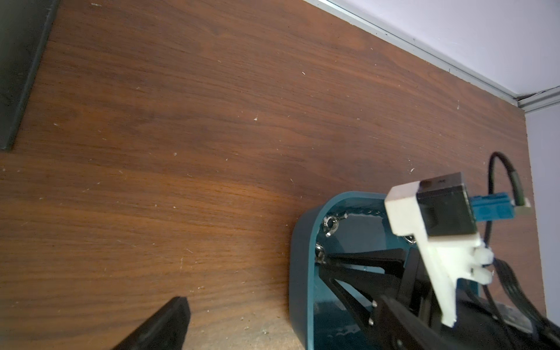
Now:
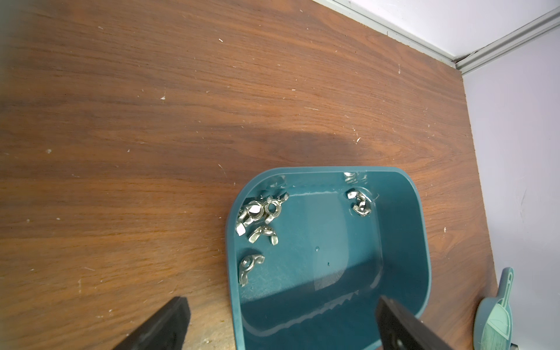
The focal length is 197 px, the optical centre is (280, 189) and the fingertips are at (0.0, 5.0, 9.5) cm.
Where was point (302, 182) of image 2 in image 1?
[361, 204]
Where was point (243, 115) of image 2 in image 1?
[314, 138]
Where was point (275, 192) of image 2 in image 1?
[337, 209]
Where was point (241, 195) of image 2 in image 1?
[324, 209]
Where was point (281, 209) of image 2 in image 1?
[338, 225]
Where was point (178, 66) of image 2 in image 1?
[269, 94]
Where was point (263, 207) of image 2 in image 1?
[327, 221]
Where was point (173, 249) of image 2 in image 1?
[248, 246]
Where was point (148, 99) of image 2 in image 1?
[245, 119]
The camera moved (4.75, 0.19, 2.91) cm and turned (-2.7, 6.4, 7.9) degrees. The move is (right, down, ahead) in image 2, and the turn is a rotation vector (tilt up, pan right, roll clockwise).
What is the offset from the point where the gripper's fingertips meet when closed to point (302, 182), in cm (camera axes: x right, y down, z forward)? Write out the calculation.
In image 1: (361, 204)
Lens distortion: small
Without the rotation = (361, 204) rotated by (2.7, -6.4, -7.9) degrees = (337, 185)
Disparity in x = 337 - 302 = 35 px
Pixels from centre = 337 - 280 = 57 px
Depth = (focal length · move right - pixels from centre · move ahead) / disparity = (197 · 4.75 - 57 · 2.91) / 35 = (935.75 - 165.87) / 35 = 769.88 / 35 = 22.0 cm
Right of the camera = (x - centre x) · depth / focal length = (302 - 280) · 22.0 / 197 = 2.5 cm
Down from the camera = (y - centre y) · depth / focal length = (182 - 189) · 22.0 / 197 = -0.8 cm
Offset = (right, down, depth) - fingertips = (2.5, -0.8, 22.0) - (0.0, 5.0, 9.5) = (2.5, -5.8, 12.5) cm
Would the fingertips close on that exact spot? no
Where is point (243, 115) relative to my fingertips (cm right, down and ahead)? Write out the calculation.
In image 1: (314, 138)
Lens distortion: small
Without the rotation = (314, 138) rotated by (2.7, -6.4, -7.9) degrees = (284, 126)
Disparity in x = 284 - 243 = 41 px
Pixels from centre = 284 - 280 = 4 px
Depth = (focal length · move right - pixels from centre · move ahead) / disparity = (197 · 4.75 - 4 · 2.91) / 41 = (935.75 - 11.64) / 41 = 924.11 / 41 = 22.5 cm
Right of the camera ≈ -4.2 cm
Down from the camera ≈ -8.0 cm
Offset = (right, down, depth) - fingertips = (-4.2, -8.0, 22.5) - (0.0, 5.0, 9.5) = (-4.2, -13.0, 13.0) cm
Would the fingertips close on that exact spot? no
